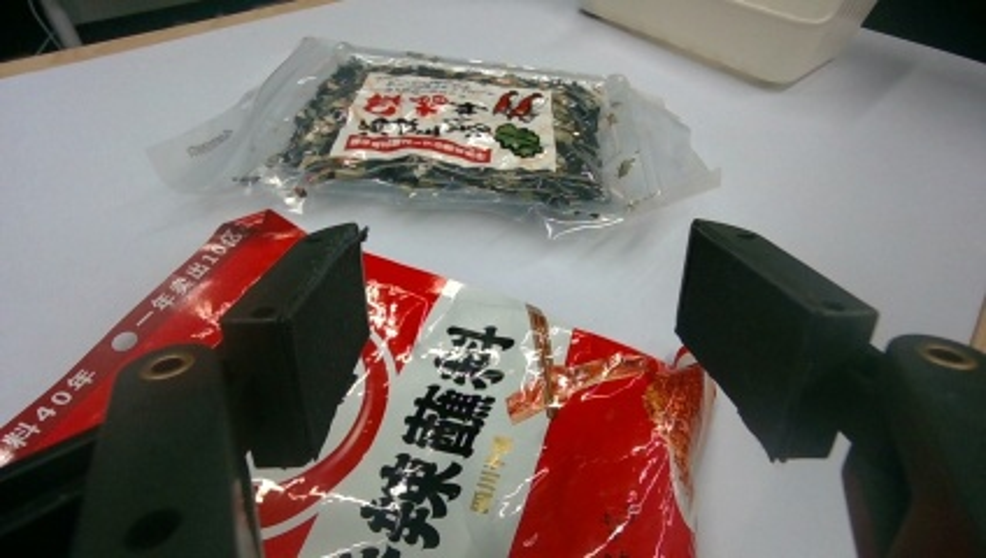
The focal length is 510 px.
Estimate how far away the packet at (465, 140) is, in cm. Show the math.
Physical size ≈ 27.5 cm
Opposite edges: (218, 116), (702, 164)
Apparent size = sqrt((702 - 218)^2 + (164 - 116)^2) = 486 px
Distance = focal length * physical size / apparent size = 510 * 27.5 / 486 = 28.9 cm
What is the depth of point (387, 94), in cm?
31.0
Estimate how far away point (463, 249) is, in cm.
24.0
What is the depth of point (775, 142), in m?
0.338
